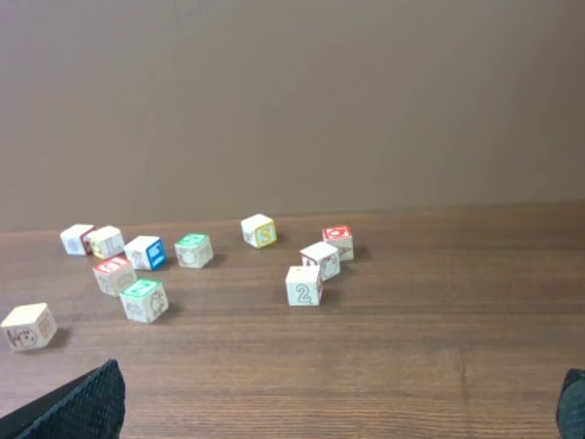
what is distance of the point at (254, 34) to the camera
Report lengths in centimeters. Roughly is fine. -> 55 centimeters.
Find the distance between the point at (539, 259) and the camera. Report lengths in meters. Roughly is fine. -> 0.46 meters.
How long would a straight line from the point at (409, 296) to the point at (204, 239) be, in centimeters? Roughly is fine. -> 25 centimeters.
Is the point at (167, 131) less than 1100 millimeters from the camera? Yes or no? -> Yes.
